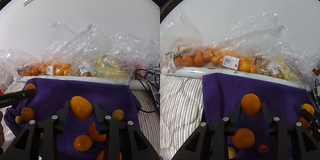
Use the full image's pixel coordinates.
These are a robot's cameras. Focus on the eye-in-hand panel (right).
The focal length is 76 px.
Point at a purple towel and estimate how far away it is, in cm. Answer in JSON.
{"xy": [252, 86], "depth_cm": 19.6}
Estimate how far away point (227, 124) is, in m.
0.072
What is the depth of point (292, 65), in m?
0.269
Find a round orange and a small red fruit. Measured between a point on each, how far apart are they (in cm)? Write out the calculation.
Round orange: at (250, 104), depth ≈ 10.4 cm
Small red fruit: at (262, 148), depth ≈ 10.1 cm
Difference in the image plane ≈ 9.1 cm
Depth difference = 10.4 − 10.1 = 0.3 cm
Total distance = √(difference in the image plane² + depth difference²) = √(9.1² + 0.3²) = 9.1 cm
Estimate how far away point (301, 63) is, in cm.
27.3
